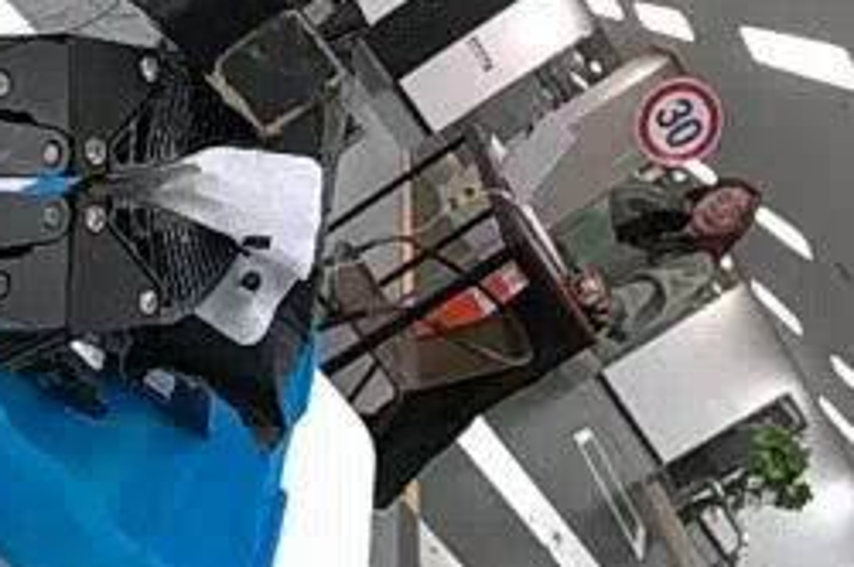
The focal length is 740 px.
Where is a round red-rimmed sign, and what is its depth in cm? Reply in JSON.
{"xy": [681, 114], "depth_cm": 392.0}
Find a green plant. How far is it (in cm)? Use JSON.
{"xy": [770, 483], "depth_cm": 700.6}
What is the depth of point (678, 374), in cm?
728.0
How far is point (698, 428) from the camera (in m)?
7.146
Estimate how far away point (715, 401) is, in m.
7.187
